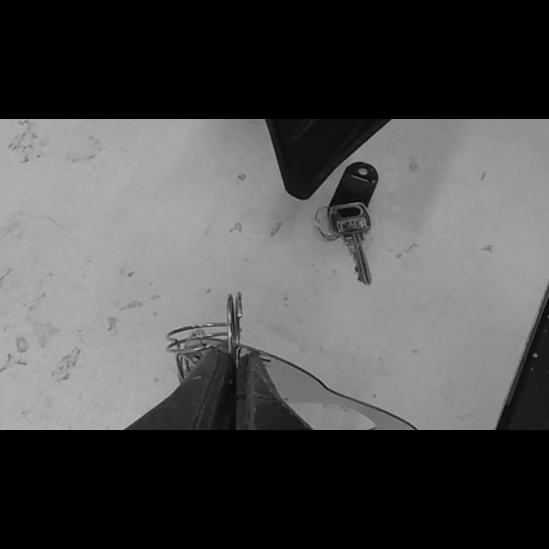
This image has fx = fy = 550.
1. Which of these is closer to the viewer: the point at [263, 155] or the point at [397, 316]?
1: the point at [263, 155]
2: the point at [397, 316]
2
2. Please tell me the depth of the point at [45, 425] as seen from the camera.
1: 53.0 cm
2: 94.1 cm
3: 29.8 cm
3
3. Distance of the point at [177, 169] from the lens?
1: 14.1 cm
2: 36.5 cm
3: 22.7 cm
2
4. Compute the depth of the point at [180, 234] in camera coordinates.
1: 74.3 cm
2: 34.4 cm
2
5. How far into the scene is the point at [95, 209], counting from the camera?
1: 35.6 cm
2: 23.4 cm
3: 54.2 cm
1
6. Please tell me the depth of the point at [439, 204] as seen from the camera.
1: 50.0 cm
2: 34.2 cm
2
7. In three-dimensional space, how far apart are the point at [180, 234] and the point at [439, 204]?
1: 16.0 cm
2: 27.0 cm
1
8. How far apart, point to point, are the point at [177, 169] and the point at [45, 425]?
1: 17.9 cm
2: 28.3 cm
1
